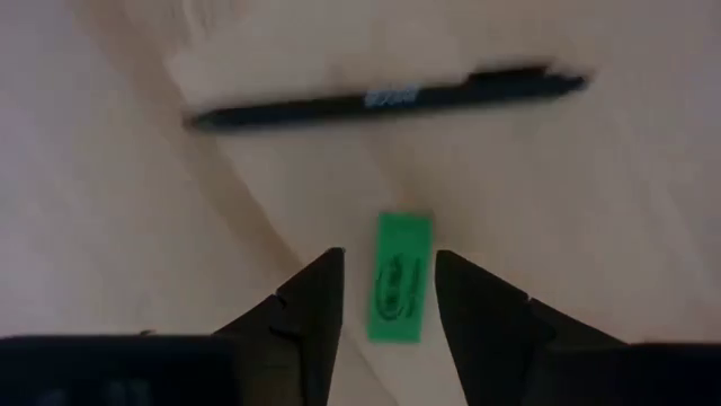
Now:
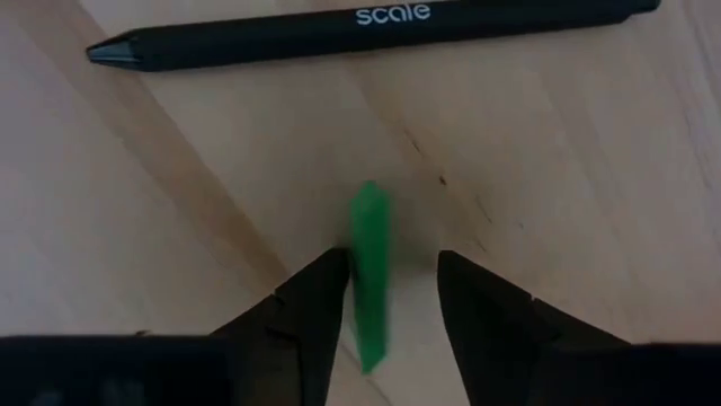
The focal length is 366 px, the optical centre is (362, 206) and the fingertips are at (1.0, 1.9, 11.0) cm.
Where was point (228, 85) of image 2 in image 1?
[276, 143]
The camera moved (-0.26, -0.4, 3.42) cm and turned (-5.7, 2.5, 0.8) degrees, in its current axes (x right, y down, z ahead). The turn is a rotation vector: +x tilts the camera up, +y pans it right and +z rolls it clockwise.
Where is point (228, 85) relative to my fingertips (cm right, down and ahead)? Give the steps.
Same point in image 1: (276, 143)
Lens distortion: small
With the camera's turn undone = (276, 143) rotated by (5.7, -2.5, -0.8) degrees = (256, 105)
Disparity in x = 256 − 228 = 28 px
Pixels from centre = 256 − 362 = -106 px
Depth = (focal length × move right − pixels from centre × move ahead) ÷ disparity = (366 × (-0.26) − (-106) × 3.42) ÷ 28 = (-95.16 − (-362.52)) ÷ 28 = 267.36 ÷ 28 = 9.5 cm
Right of the camera = (x − centre x) × depth ÷ focal length = (228 − 362) × 9.5 ÷ 366 = -3.5 cm
Down from the camera = (y − centre y) × depth ÷ focal length = (85 − 206) × 9.5 ÷ 366 = -3.1 cm
Offset = (right, down, depth) − fingertips = (-3.5, -3.1, 9.5) − (1.0, 1.9, 11.0) = (-4.5, -5.0, -1.5) cm
Would the fingertips close on that exact spot? no
